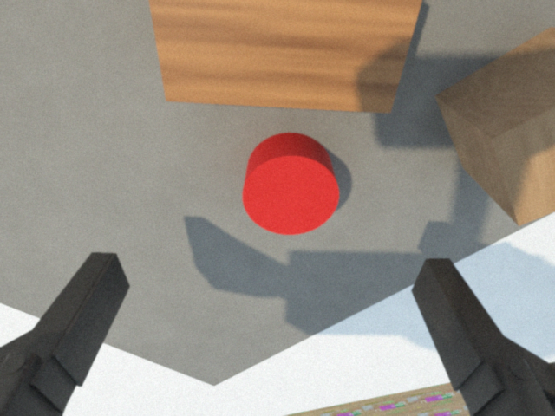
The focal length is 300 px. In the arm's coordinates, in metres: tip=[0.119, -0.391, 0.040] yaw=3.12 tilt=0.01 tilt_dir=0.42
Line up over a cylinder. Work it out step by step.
Cylinder: pixel (290, 185)
Where the gripper would land: (273, 205)
Error right in the image ≈ 0.006 m
Error up in the image ≈ 0.025 m
Image right, in the arm's axes = (cos(yaw), sin(yaw)) = (cos(3.12), sin(3.12)) = (-1.000, 0.022)
Image up, in the arm's axes = (-sin(yaw), cos(yaw)) = (-0.022, -1.000)
Move = error right · image right + error up · image up = 0.006 · (-1.000, 0.022) + 0.025 · (-0.022, -1.000) = (-0.007, -0.025) m
New position = tip + move = (0.119, -0.391) + (-0.007, -0.025) = (0.112, -0.416) m
Distance to move = √((-0.007)² + (-0.025)²) = 0.026 m
Lined up to begin with (within 0.02 m)? 0.026 ≥ 0.02, so no
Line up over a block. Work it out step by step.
Block: pixel (284, 52)
Where the gripper would land: (273, 205)
Error right in the image ≈ 0.002 m
Error up in the image ≈ 0.070 m
Image right, in the arm's axes = (cos(yaw), sin(yaw)) = (cos(3.12), sin(3.12)) = (-1.000, 0.022)
Image up, in the arm's axes = (-sin(yaw), cos(yaw)) = (-0.022, -1.000)
Move = error right · image right + error up · image up = 0.002 · (-1.000, 0.022) + 0.070 · (-0.022, -1.000) = (-0.004, -0.070) m
New position = tip + move = (0.119, -0.391) + (-0.004, -0.070) = (0.115, -0.461) m
Distance to move = √((-0.004)² + (-0.070)²) = 0.070 m
Lined up to begin with (within 0.02 m)? 0.070 ≥ 0.02, so no
